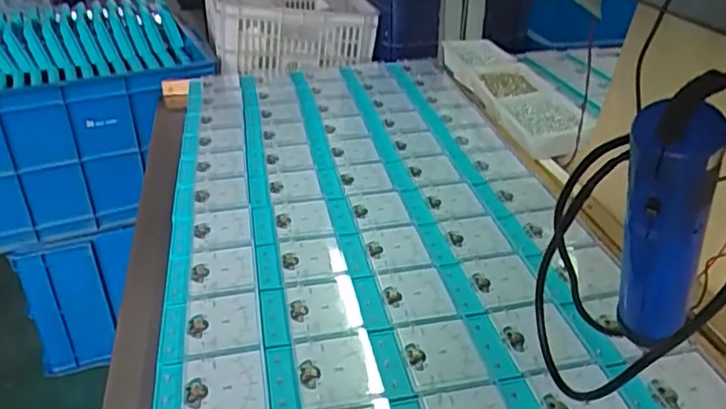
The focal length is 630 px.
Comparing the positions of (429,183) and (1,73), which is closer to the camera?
(429,183)

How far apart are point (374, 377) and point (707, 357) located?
0.358m

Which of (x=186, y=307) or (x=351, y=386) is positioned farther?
(x=186, y=307)

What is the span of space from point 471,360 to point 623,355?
16.2cm

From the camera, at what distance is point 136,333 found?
1.673 metres

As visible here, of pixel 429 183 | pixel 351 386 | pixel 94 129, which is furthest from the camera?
pixel 94 129

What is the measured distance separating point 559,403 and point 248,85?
97.3 cm

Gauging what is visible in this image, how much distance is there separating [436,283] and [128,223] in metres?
1.073

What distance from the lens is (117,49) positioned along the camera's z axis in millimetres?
1748

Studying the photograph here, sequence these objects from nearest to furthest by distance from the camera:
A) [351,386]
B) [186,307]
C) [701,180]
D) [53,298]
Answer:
[701,180] < [351,386] < [186,307] < [53,298]

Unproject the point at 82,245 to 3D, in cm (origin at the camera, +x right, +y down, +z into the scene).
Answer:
(-70.3, 10.3, 158.4)

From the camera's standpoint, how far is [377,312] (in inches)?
29.11

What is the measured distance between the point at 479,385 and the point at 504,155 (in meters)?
0.517

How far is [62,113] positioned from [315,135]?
25.20 inches

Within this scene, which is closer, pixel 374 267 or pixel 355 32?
pixel 374 267

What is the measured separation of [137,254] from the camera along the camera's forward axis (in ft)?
5.379

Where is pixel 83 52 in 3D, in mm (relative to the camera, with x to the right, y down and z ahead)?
(-753, -409, 1708)

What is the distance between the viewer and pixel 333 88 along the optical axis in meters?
1.365

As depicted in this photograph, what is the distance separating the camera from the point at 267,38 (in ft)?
5.042

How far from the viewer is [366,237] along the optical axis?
0.879 meters

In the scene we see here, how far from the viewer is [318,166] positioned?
106.4cm

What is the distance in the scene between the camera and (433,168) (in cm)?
103.9

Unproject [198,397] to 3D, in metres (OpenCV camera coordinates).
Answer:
(-0.165, 0.193, 0.634)
